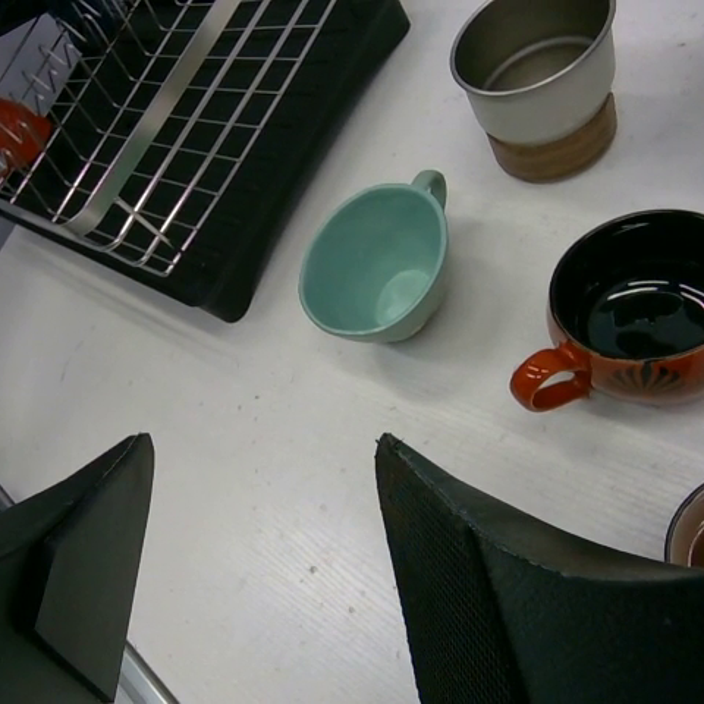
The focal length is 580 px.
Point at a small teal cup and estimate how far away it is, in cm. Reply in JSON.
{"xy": [374, 277], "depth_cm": 36.4}
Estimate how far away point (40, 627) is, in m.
0.07
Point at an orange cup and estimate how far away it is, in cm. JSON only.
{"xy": [15, 132], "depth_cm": 58.9}
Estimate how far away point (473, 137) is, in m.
0.38
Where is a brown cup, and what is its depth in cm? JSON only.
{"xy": [697, 528], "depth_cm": 18.3}
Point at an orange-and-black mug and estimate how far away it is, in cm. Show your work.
Position in the image: (638, 286)
Endpoints: (617, 220), (617, 396)
Size in pixels = 396 − 220 = 176 px
Physical size ≈ 7.8 cm
Distance = focal length × physical size / size in pixels = 580 × 7.8 / 176 = 25.7 cm
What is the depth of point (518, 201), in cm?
34.5
